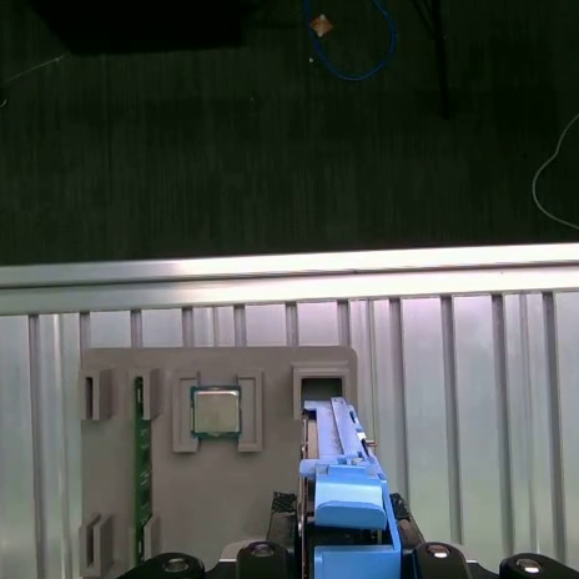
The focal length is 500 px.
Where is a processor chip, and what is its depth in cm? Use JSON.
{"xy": [216, 404], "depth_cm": 35.5}
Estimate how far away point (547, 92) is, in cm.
121.7
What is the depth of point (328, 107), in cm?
120.6
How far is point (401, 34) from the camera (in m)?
1.213
